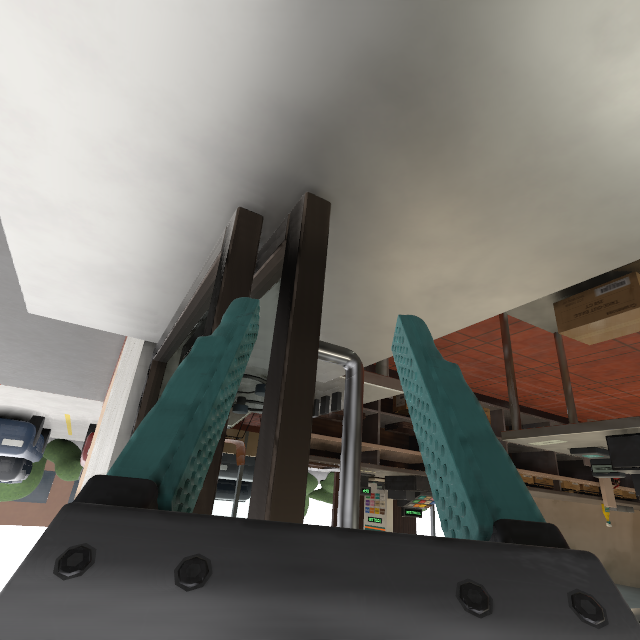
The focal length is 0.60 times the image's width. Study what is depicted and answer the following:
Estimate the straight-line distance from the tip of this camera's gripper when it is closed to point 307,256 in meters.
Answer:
0.17

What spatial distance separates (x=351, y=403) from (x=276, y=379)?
68 mm

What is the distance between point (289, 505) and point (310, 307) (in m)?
0.14

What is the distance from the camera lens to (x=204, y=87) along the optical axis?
28.5cm

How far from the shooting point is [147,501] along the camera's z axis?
2.74 inches

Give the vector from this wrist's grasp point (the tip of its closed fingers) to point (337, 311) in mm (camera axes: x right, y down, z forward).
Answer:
(24, -15, 434)

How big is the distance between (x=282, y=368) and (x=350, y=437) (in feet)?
0.26

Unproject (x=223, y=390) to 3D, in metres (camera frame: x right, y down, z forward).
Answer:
(-0.026, 0.019, 0.107)

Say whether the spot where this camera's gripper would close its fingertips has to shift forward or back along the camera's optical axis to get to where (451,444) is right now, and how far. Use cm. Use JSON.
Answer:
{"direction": "back", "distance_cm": 7.3}

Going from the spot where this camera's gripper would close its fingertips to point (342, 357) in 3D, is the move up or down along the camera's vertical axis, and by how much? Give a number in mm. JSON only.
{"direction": "down", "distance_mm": 29}

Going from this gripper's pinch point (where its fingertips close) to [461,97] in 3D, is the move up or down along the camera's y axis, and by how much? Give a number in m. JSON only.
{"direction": "up", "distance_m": 0.157}

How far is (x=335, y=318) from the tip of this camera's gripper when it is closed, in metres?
0.46

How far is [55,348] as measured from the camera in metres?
4.09

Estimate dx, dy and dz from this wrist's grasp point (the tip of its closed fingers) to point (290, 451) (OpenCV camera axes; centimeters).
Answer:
(-2.3, 8.7, 10.0)

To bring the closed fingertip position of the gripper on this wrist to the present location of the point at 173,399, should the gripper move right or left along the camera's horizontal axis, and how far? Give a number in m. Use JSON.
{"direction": "left", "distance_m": 0.039}

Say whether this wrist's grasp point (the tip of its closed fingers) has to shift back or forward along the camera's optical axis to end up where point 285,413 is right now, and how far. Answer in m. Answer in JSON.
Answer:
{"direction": "forward", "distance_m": 0.107}

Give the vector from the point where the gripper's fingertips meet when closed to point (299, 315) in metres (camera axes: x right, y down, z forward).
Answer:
(-0.019, -0.005, 0.140)

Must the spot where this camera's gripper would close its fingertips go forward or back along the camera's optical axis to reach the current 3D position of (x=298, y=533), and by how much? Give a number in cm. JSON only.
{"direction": "back", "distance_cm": 11.0}

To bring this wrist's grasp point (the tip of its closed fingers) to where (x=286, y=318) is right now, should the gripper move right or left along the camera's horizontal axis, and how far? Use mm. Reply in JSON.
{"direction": "left", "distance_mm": 29}

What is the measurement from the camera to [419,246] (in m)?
0.44
